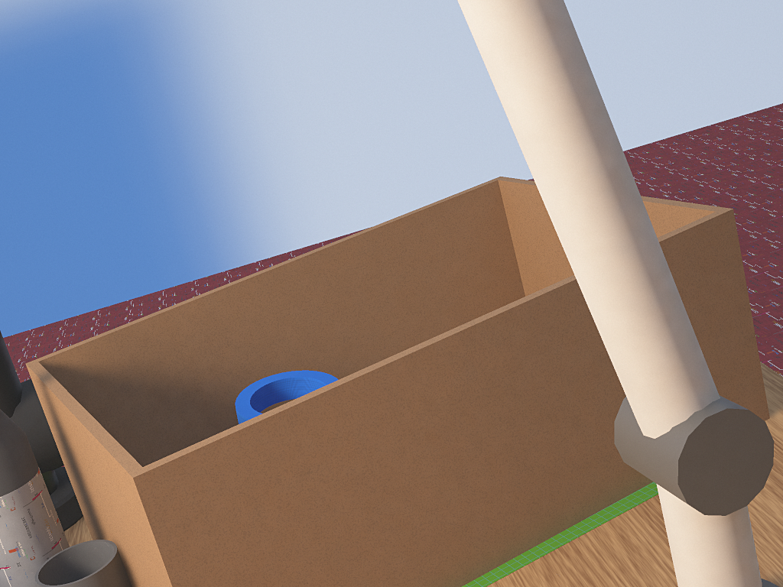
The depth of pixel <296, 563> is 38.0 in.
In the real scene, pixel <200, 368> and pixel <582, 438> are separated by 17.7 in, point to point.
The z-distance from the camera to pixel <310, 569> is 38.3 in.
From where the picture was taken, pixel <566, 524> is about 42.9 in away.
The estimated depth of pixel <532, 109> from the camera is 28.0 in.
